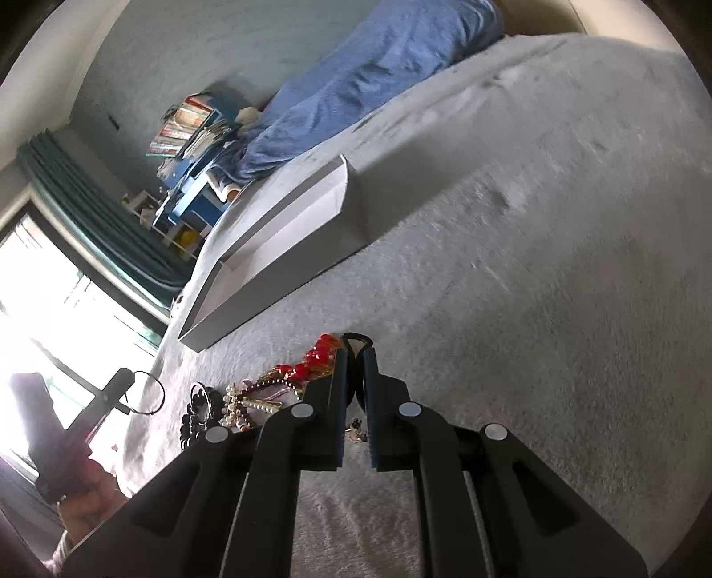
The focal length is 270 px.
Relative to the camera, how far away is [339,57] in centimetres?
83.0

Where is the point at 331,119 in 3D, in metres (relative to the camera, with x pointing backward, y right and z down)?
(-0.866, -0.077, -0.636)

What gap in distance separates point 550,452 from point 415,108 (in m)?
0.568

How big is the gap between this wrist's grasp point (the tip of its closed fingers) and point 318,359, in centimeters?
4.3

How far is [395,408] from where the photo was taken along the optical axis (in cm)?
8.3

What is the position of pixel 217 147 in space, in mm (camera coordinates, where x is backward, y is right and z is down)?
(-1243, -757, -807)

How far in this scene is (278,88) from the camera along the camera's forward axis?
1388 millimetres

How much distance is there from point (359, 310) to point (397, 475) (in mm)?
109

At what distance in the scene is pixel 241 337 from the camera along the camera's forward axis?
0.277m

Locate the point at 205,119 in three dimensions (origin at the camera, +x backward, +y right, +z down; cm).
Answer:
(-135.4, -97.3, -114.5)

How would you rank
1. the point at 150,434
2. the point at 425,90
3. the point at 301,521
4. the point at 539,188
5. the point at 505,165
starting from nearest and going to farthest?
the point at 301,521 < the point at 539,188 < the point at 505,165 < the point at 150,434 < the point at 425,90

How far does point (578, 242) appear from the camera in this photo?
10.0cm

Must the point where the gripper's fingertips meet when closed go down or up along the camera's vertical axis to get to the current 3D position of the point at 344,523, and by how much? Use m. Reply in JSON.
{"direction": "down", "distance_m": 0.069}

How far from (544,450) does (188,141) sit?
2120 millimetres

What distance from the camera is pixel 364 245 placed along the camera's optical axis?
0.227 m

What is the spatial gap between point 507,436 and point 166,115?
228.6 centimetres

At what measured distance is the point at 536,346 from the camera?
0.091m

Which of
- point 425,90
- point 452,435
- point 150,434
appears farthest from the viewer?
point 425,90

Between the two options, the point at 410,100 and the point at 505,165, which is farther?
the point at 410,100

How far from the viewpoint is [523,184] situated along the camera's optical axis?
0.150 meters

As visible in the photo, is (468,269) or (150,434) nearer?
(468,269)

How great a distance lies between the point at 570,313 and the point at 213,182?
4.221 ft

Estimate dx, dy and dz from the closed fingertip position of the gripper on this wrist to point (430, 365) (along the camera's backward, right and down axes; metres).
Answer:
(0.008, 0.035, -0.002)

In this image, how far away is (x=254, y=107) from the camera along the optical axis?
4.721ft

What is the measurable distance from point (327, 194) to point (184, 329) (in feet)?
0.931

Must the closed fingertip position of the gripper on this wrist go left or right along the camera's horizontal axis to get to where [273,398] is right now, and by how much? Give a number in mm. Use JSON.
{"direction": "left", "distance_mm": 58}

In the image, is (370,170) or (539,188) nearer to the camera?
(539,188)
